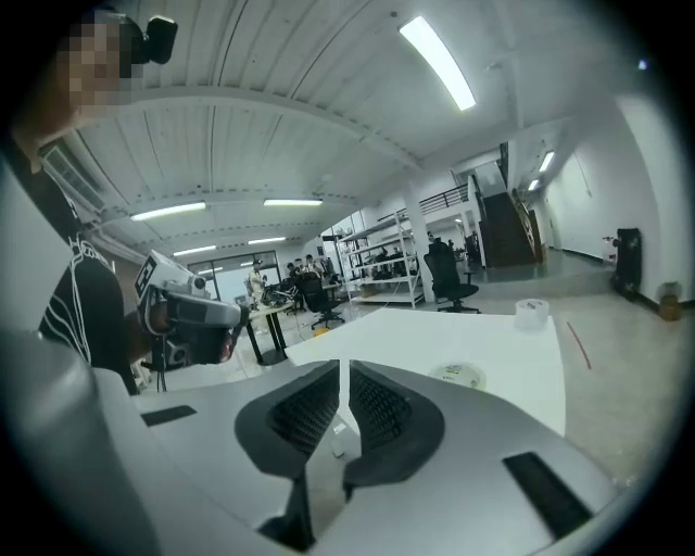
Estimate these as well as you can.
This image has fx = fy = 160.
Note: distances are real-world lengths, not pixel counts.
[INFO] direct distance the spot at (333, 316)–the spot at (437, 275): 214cm
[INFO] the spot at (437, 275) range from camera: 217cm
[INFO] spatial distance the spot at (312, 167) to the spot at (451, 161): 244cm
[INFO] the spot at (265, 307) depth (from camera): 202cm
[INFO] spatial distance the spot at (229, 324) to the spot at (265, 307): 212cm
